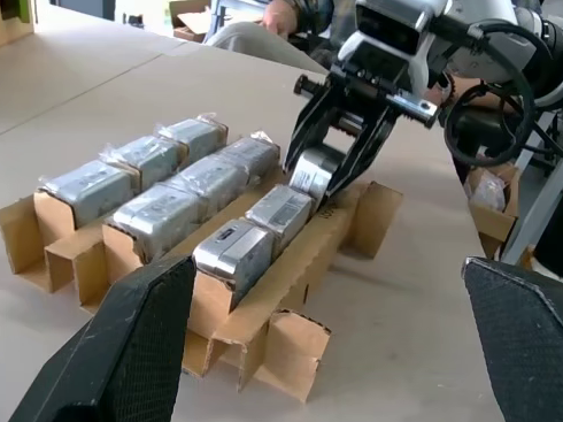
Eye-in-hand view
closer to camera: the surface at <468, 7> or the seated person located at <305, 4>? -> the surface at <468, 7>
The surface at <284, 260> and the surface at <91, 30>: which one is nearer to the camera? -> the surface at <284, 260>
Can you tell how far the surface at <81, 198> is from the camera? (in inches) Roughly is fine. Spell it out. -> nine inches
Between the surface at <375, 351> and the surface at <21, 115>, what's closest to the camera? -> the surface at <375, 351>
